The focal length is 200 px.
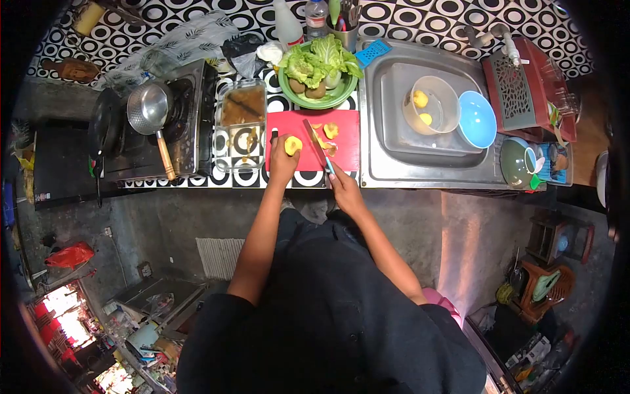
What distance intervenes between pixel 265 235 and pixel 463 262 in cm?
190.6

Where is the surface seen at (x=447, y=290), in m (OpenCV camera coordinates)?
(1.281, 0.952, 1.445)

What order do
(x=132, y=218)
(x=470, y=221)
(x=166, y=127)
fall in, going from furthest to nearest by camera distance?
(x=132, y=218) > (x=470, y=221) > (x=166, y=127)

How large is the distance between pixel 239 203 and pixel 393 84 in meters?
1.334

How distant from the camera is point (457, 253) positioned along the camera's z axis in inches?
55.08

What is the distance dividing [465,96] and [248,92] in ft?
2.242

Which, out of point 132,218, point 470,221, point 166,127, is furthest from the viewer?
point 132,218

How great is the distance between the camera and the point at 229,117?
597mm

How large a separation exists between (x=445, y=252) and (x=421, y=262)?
0.254 meters

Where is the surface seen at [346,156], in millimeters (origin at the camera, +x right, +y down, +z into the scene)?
(96, -99, 576)

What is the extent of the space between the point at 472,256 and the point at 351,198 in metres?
1.826

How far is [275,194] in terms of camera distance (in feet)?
1.580

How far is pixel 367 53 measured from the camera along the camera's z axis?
51.2cm

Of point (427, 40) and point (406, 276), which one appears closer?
point (406, 276)

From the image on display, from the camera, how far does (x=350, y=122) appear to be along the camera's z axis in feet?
1.854

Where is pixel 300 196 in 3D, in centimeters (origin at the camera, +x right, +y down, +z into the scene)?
(-9.4, 4.3, 146.1)

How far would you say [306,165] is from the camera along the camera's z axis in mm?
591

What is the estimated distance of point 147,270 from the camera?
1.560 meters

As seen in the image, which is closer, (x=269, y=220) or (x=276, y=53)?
(x=269, y=220)

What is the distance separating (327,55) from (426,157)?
445 millimetres

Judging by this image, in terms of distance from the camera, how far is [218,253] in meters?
1.542

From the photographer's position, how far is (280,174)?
49.4cm
